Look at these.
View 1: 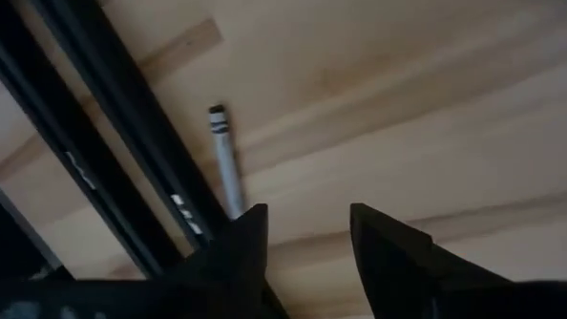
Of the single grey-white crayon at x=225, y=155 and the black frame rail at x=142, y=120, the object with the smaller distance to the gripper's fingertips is the single grey-white crayon.
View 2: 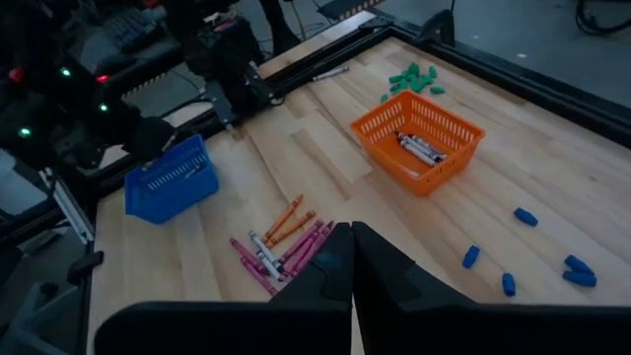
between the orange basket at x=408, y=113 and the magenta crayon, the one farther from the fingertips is the orange basket.
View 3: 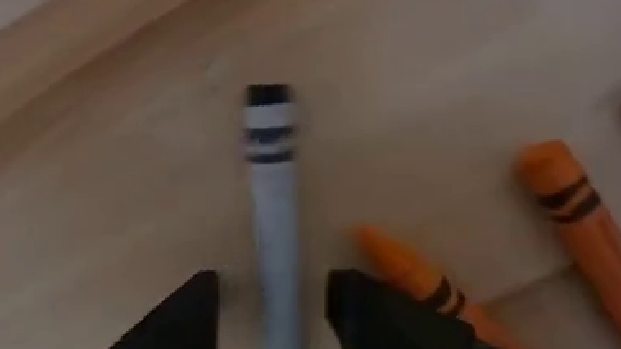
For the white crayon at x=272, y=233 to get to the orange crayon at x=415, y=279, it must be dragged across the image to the right.
